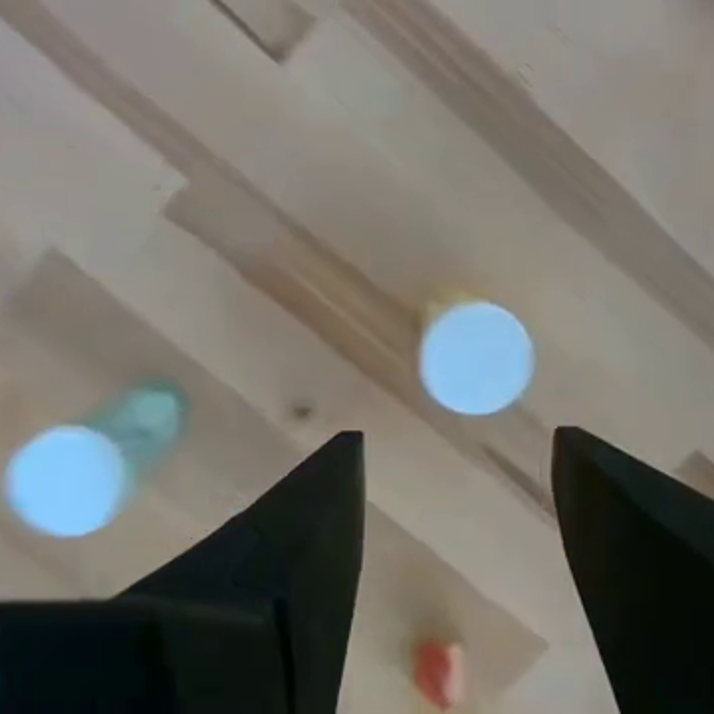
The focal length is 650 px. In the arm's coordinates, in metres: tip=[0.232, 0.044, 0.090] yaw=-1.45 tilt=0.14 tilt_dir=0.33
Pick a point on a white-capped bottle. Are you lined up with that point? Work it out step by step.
White-capped bottle: pixel (476, 357)
Where the gripper would land: (462, 390)
Offset right in the picture ≈ 0.003 m
Offset up in the picture ≈ 0.008 m
Picture right, in the arm's axes = (cos(yaw), sin(yaw)) = (cos(-1.45), sin(-1.45)) = (0.121, -0.993)
Picture up, in the arm's axes = (-sin(yaw), cos(yaw)) = (0.993, 0.121)
Move = offset right × picture right + offset up × picture up = 0.003 × (0.121, -0.993) + 0.008 × (0.993, 0.121) = (0.008, -0.002) m
Goal = tip + move = (0.232, 0.044) + (0.008, -0.002) = (0.240, 0.042) m
Length of the move = √(0.008² + (-0.002)²) = 0.008 m
Lined up (within 0.02 m)? 0.008 < 0.02, so yes
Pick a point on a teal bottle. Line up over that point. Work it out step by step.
Teal bottle: pixel (70, 480)
Where the gripper would land: (462, 390)
Offset right in the picture ≈ -0.095 m
Offset up in the picture ≈ -0.024 m
Picture right, in the arm's axes = (cos(yaw), sin(yaw)) = (cos(-1.45), sin(-1.45)) = (0.121, -0.993)
Picture up, in the arm's axes = (-sin(yaw), cos(yaw)) = (0.993, 0.121)
Move = offset right × picture right + offset up × picture up = -0.095 × (0.121, -0.993) + (-0.024) × (0.993, 0.121) = (-0.035, 0.091) m
Goal = tip + move = (0.232, 0.044) + (-0.035, 0.091) = (0.197, 0.135) m
Length of the move = √((-0.035)² + 0.091²) = 0.097 m
Lined up to begin with (within 0.02 m)? 0.097 ≥ 0.02, so no
